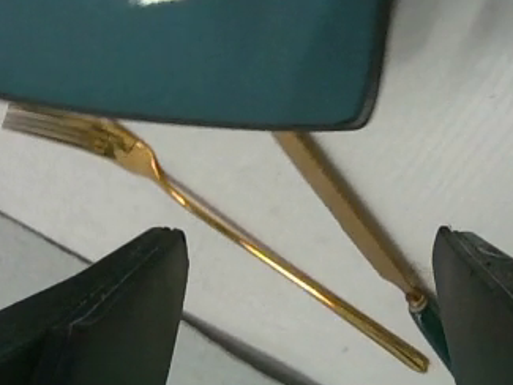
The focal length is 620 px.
the fork seen at column 100, row 136 less than 9 centimetres from the end effector fingertips
Format: JSON -> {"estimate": false}
